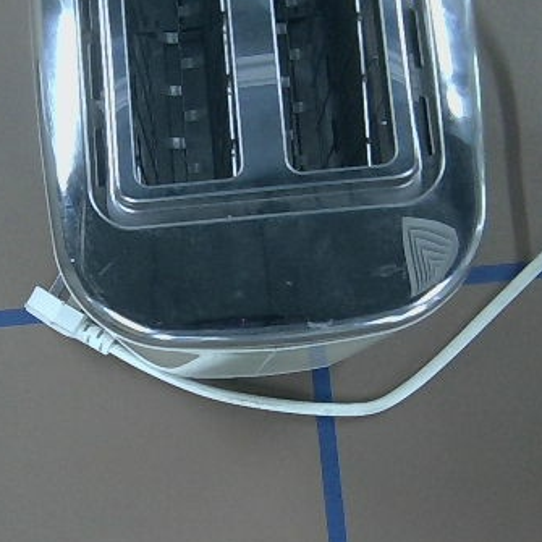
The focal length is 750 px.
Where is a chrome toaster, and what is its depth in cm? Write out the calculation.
Location: (258, 149)
Edge pixels: (44, 175), (484, 175)
Span in pixels = 484 - 44 = 440 px
Physical span ≈ 14.9 cm
Depth = focal length * physical span / span in pixels = 750 * 14.9 / 440 = 25.4 cm
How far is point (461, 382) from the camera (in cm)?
42.2
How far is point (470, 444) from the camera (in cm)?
41.9
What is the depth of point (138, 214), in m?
0.257
